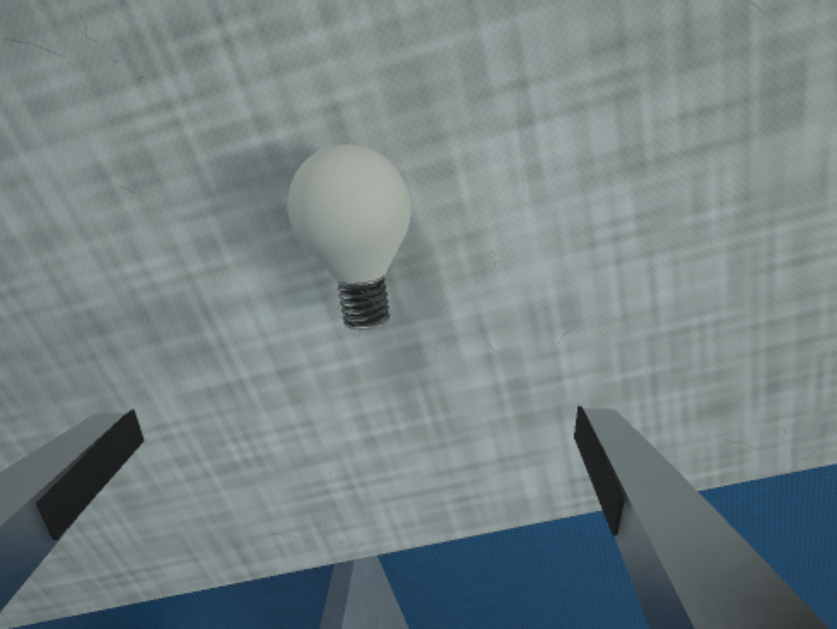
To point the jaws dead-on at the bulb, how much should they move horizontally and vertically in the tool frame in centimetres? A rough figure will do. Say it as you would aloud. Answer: Left one centimetre, then up four centimetres.
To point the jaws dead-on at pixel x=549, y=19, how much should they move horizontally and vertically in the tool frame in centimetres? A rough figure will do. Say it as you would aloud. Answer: Right five centimetres, then up nine centimetres.
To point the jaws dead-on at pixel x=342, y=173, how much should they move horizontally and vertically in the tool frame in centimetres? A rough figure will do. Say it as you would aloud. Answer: Left one centimetre, then up five centimetres.
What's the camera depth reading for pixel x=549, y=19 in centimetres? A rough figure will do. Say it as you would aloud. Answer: Sixteen centimetres.
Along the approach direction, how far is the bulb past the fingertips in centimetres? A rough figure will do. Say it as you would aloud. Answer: Five centimetres.
